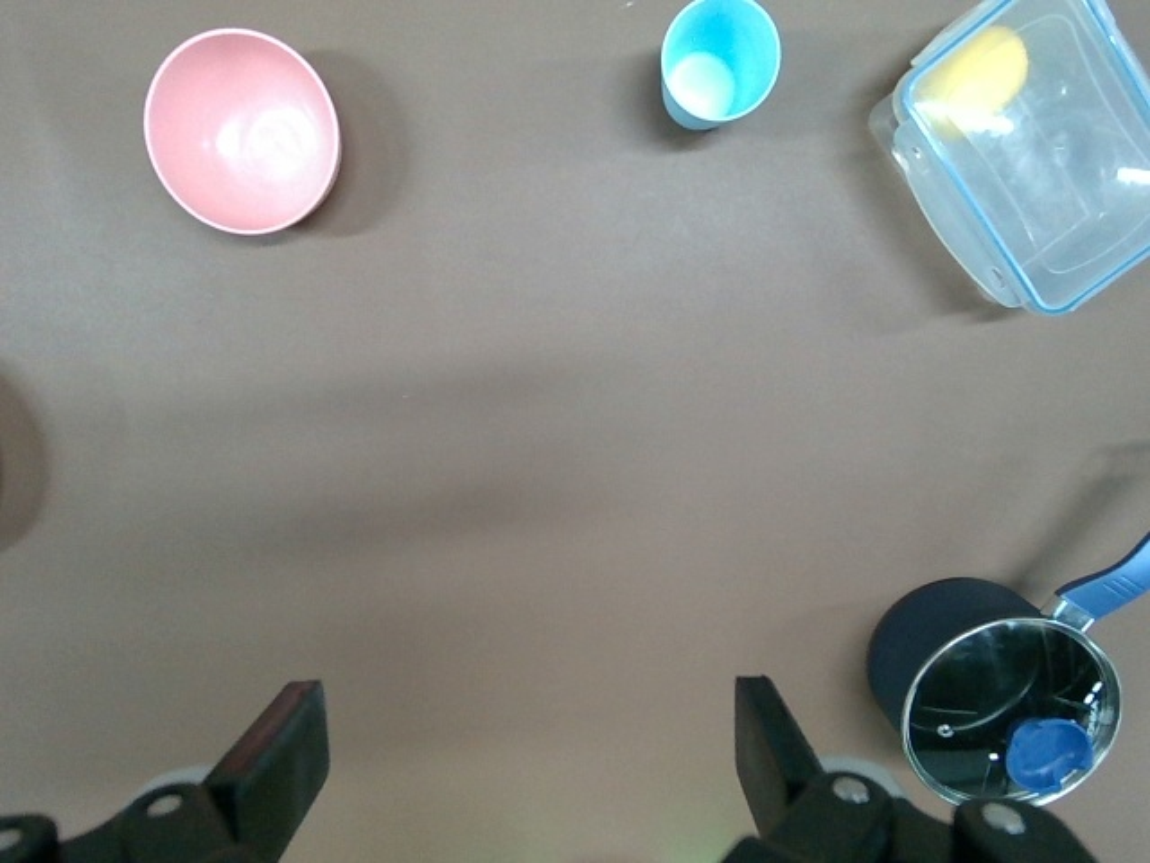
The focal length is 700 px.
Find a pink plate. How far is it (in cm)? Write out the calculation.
Pixel: (241, 130)
Edges: (175, 199), (309, 65)
Apparent span = √((309 − 175)² + (199 − 65)²) = 190 px
True span ≈ 13.6 cm
Depth = focal length × true span / apparent span = 700 × 13.6 / 190 = 50.1 cm
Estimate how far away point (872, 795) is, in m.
0.102
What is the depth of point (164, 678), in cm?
63.8
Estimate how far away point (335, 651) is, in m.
0.630
